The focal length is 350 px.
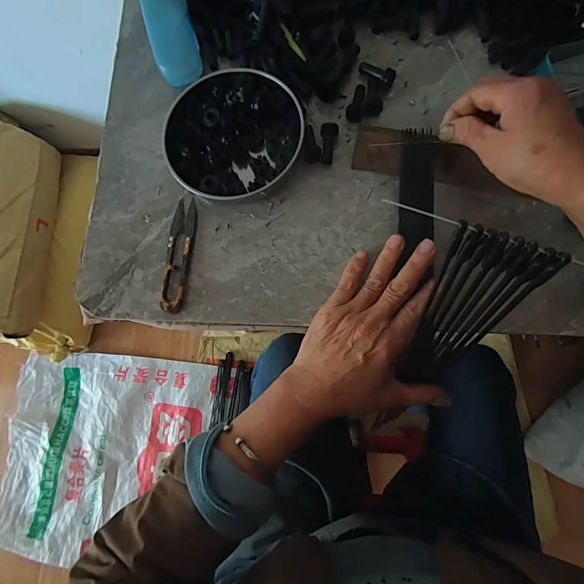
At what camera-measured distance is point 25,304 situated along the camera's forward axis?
0.934 m

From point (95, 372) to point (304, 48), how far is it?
44.87 inches

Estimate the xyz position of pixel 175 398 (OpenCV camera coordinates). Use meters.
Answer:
(-0.369, 0.336, 1.100)

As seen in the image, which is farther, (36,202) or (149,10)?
(36,202)

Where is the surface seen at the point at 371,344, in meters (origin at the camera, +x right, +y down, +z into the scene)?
(0.065, 0.043, 0.285)

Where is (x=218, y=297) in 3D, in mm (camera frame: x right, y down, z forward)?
(-72, 5, 341)

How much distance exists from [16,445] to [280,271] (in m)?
1.271

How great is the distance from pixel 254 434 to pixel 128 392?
0.993 metres

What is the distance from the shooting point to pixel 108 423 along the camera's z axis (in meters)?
1.097

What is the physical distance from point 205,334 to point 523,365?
96.7cm

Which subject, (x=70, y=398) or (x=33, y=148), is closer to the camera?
(x=33, y=148)

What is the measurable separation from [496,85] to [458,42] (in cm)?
14.1

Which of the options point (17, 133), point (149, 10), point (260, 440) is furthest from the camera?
point (17, 133)

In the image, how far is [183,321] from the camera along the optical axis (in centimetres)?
34.5

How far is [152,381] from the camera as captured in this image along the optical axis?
1.117 metres

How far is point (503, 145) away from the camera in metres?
0.266

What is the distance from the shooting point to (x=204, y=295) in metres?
0.342

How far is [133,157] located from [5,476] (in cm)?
126.8

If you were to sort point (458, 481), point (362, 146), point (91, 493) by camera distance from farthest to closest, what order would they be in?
1. point (91, 493)
2. point (458, 481)
3. point (362, 146)

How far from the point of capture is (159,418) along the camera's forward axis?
1.100 metres

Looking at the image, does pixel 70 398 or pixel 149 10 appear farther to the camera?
pixel 70 398

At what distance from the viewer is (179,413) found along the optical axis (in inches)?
42.65

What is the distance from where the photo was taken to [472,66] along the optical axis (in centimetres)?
36.0
